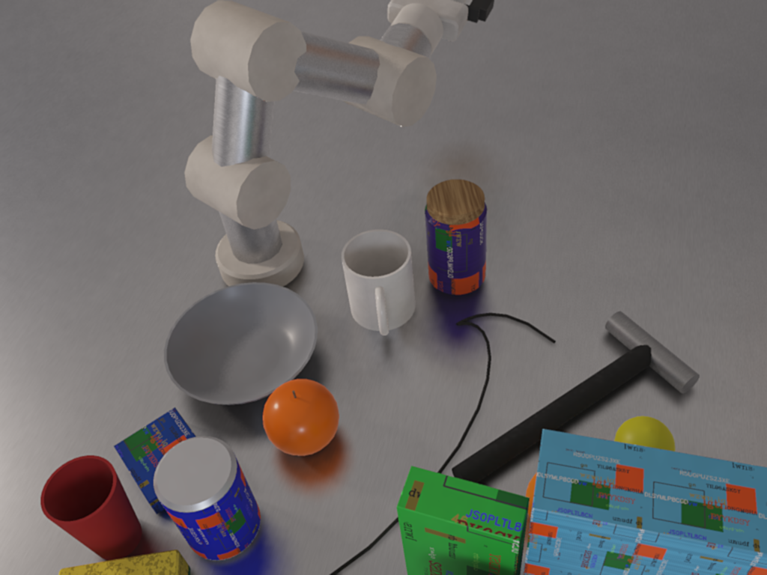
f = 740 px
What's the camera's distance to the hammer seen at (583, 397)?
76.9 centimeters
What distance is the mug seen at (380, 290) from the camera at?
81.8 centimeters
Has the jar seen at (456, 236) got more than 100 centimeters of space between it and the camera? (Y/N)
N
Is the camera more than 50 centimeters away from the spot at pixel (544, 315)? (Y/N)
Y
